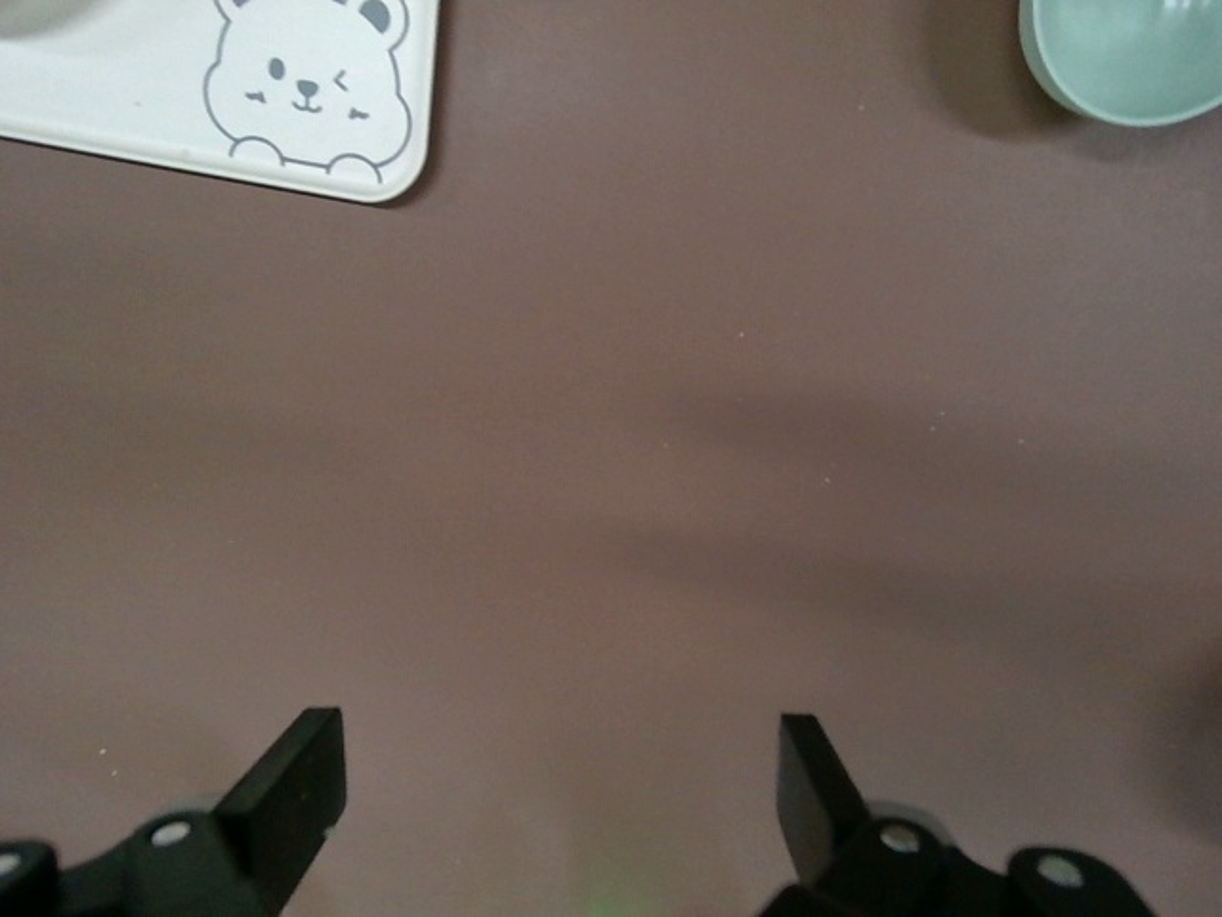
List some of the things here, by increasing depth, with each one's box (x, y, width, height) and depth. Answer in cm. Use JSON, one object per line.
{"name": "light green bowl", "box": [1020, 0, 202, 126], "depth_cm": 36.9}
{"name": "white bear tray", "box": [0, 0, 439, 203], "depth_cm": 40.3}

